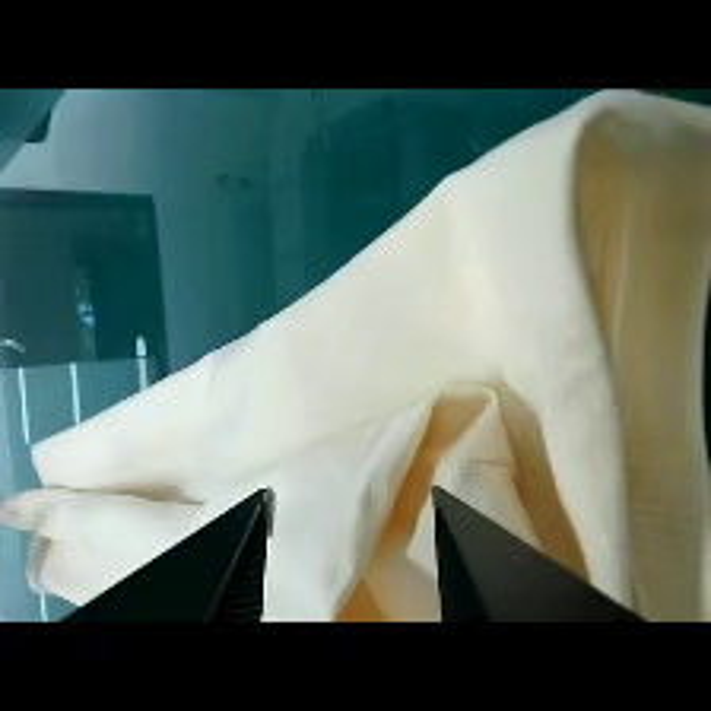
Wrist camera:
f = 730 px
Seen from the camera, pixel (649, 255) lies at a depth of 17 centimetres.
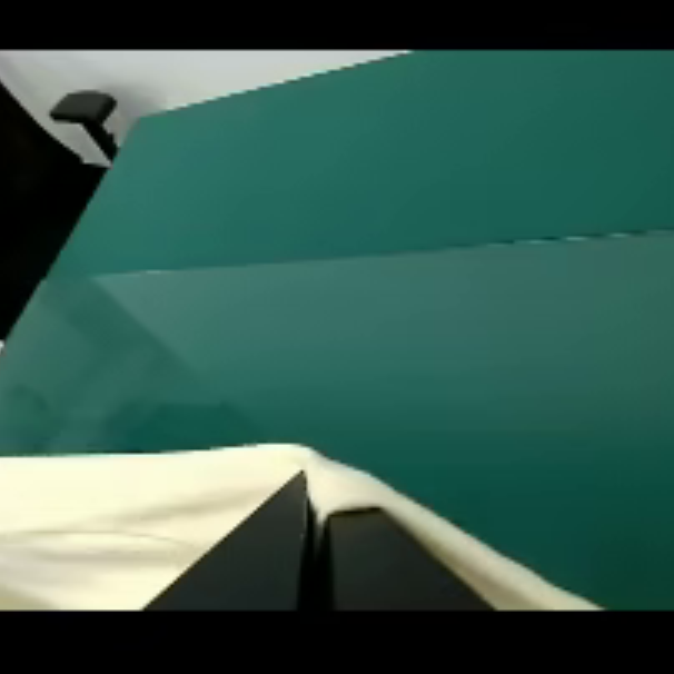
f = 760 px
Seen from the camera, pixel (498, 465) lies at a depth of 55 centimetres.
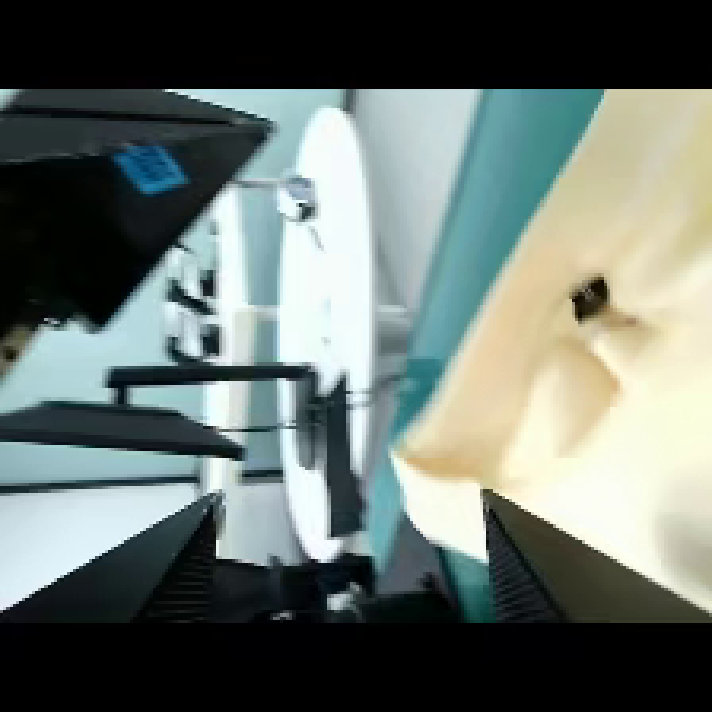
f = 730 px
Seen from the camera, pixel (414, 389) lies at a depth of 62 centimetres.
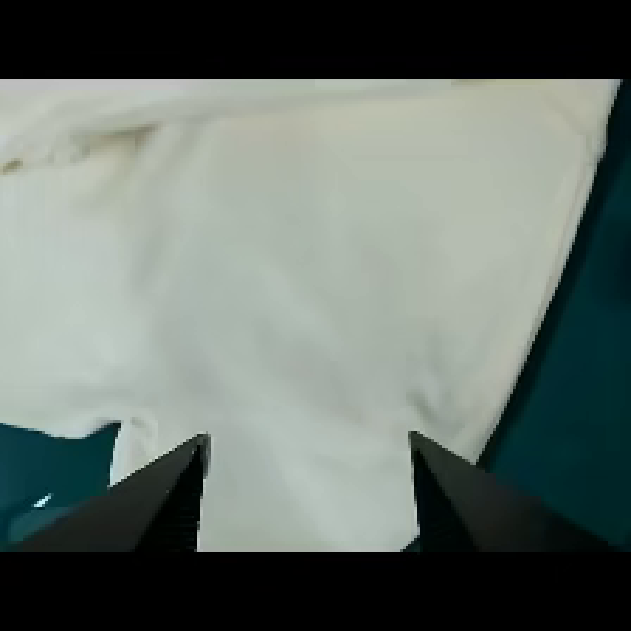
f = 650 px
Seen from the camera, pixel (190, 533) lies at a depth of 15 centimetres.
